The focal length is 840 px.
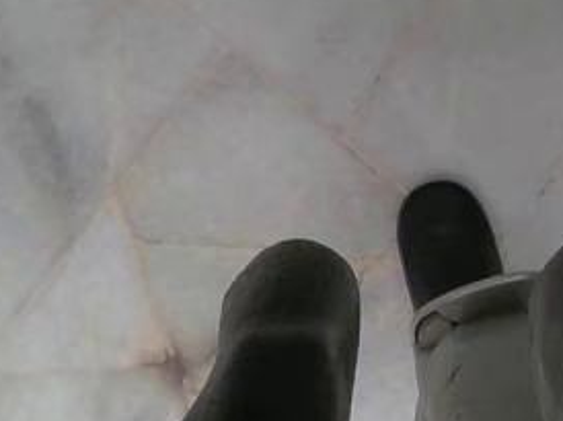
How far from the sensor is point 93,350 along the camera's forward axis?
64.9 centimetres

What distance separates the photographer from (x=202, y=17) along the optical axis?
613 mm

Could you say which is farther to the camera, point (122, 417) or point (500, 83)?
point (122, 417)

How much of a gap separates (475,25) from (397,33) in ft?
0.180

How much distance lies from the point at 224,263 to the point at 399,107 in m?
0.170

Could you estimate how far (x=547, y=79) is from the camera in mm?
578

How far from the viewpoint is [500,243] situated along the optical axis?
1.950 ft

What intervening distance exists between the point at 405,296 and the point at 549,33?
0.212 metres

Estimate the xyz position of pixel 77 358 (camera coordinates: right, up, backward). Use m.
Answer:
(-0.151, -0.112, -0.651)

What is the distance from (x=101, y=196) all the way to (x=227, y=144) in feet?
0.329

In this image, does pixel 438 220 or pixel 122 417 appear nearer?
pixel 438 220

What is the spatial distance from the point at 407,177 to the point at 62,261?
0.262 m

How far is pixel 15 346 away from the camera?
0.658 m

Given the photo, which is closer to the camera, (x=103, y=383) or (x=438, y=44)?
(x=438, y=44)

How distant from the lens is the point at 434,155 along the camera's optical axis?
0.595 m

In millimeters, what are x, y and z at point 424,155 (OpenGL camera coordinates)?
(102, 39, -596)

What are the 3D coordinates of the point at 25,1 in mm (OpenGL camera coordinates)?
(-180, 148, -634)

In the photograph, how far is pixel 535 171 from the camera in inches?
23.03

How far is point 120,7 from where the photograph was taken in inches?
24.49

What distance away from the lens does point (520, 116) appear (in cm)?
58.3

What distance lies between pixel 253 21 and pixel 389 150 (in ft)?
0.432
